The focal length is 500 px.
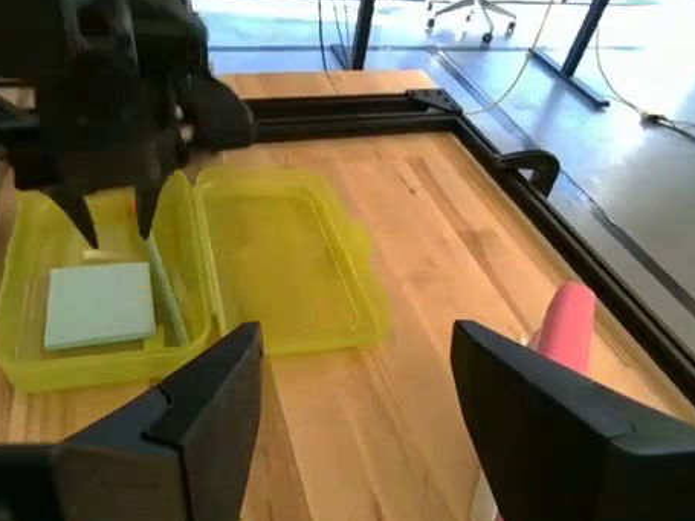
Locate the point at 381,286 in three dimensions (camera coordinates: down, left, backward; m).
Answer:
(0.023, -0.029, -0.440)

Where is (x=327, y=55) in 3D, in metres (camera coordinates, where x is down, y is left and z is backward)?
(-1.142, 0.115, -2.761)

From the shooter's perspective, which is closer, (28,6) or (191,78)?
(28,6)

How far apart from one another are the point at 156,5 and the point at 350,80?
51.6 cm

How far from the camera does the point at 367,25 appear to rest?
2573 mm

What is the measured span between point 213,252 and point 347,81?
1.256 feet

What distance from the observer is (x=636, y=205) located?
7.149 ft

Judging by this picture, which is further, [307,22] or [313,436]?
[307,22]

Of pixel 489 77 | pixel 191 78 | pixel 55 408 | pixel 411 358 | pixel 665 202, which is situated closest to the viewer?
pixel 191 78

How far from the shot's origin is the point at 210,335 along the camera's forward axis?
368mm

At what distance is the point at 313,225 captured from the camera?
493mm

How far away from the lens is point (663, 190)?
2.302 m

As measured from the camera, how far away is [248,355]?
86mm

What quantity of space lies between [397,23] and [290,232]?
324.1 centimetres

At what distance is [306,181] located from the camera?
0.535 m

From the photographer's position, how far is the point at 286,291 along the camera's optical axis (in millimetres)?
425

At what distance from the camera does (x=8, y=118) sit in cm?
25.0

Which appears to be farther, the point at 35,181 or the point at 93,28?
the point at 35,181

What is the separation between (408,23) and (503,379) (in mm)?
3635

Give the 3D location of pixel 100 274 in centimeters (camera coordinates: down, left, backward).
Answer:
(1.1, 20.1, -39.1)

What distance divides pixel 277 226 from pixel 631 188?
224.7 cm

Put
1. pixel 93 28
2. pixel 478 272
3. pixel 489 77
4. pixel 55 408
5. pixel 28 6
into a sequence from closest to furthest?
pixel 28 6, pixel 93 28, pixel 55 408, pixel 478 272, pixel 489 77
